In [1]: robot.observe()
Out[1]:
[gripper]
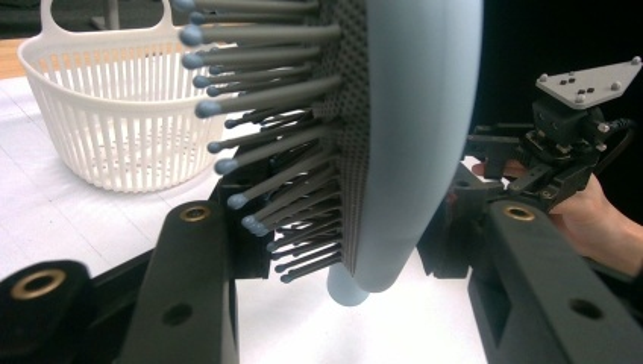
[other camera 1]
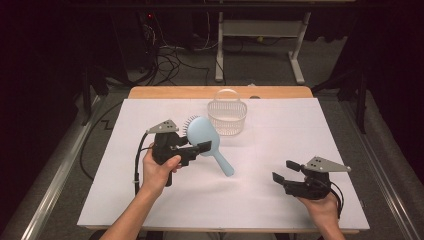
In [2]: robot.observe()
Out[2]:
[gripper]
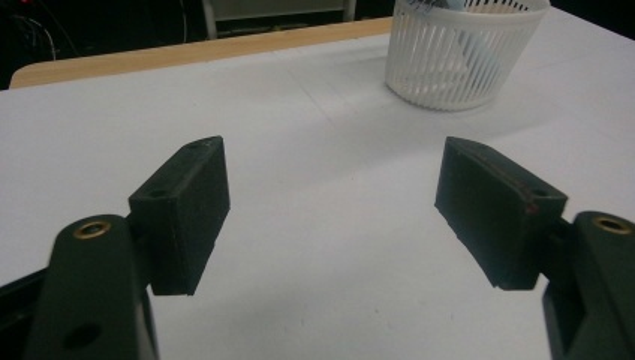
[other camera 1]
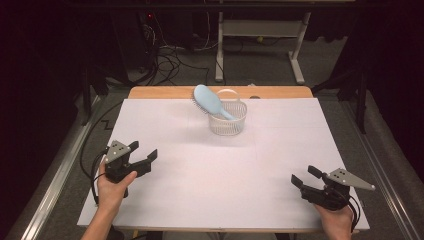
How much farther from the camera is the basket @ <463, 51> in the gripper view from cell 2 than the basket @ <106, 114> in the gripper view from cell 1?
2.9 in
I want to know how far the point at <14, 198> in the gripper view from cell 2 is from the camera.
about 8.7 in
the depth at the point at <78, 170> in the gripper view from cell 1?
about 9.7 in
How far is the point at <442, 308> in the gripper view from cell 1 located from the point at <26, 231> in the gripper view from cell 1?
about 13.0 in
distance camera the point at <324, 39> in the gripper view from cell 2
about 18.6 in
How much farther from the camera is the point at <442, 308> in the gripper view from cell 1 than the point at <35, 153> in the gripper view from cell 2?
1.9 in
